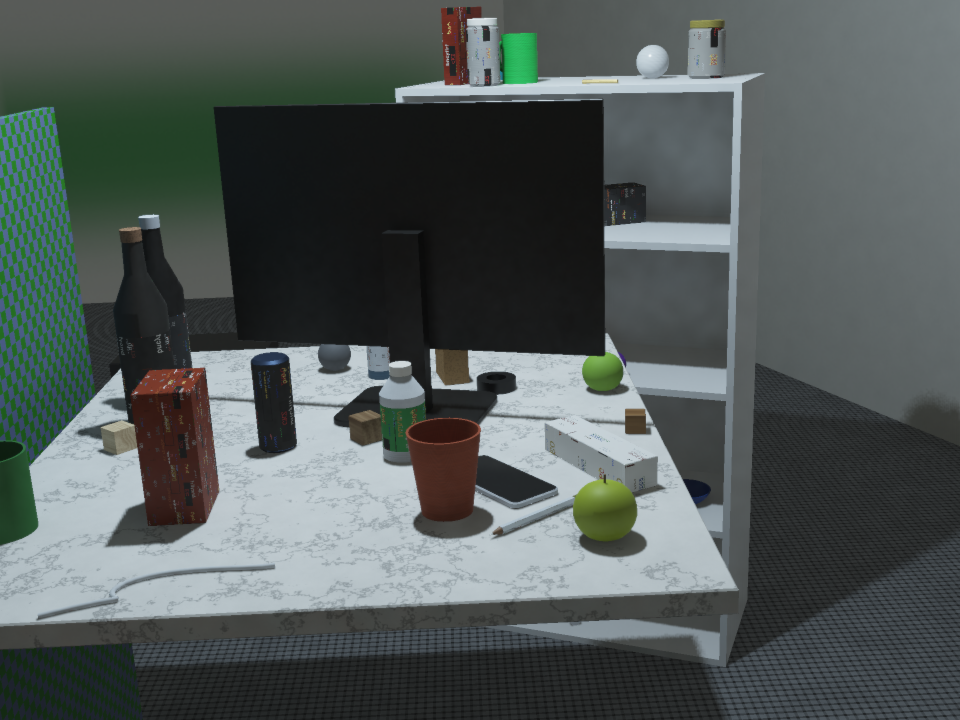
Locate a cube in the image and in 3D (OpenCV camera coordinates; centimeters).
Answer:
[635, 421], at (21.8, 8.6, 158.4)

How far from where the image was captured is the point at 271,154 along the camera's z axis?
1.657 m

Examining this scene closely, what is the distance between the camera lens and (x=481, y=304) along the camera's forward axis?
1.634 metres

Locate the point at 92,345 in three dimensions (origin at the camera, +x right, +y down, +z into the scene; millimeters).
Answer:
(-1764, -66, 5134)

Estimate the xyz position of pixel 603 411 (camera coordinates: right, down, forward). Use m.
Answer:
(0.185, 0.077, 1.686)

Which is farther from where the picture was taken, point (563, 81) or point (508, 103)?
point (563, 81)

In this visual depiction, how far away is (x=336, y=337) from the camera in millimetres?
1715

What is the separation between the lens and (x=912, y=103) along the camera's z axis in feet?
11.626

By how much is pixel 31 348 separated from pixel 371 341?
0.567 metres

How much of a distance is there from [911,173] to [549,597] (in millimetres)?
2887

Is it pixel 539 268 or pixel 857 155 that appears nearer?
pixel 539 268

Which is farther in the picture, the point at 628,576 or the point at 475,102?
the point at 475,102

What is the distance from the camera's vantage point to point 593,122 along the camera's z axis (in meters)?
1.514

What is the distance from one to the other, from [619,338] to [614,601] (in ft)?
4.978

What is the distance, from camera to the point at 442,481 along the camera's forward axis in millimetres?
1316

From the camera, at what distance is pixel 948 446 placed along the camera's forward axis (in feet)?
11.747

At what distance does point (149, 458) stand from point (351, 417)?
0.340 metres

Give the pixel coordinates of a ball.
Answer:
(334,356)

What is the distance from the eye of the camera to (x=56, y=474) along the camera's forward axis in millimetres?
1530
